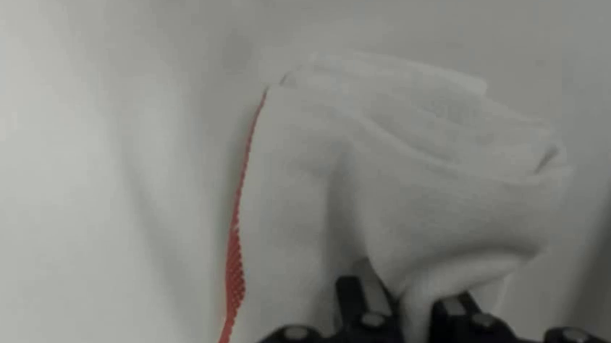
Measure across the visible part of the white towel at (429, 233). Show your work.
True size ≈ 9.3 cm
Edges: (236, 204), (539, 250)
Apparent size = √((539 - 236)² + (250 - 204)²) = 306 px
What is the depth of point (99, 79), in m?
0.197
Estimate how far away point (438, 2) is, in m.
0.176
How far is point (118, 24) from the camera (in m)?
0.194
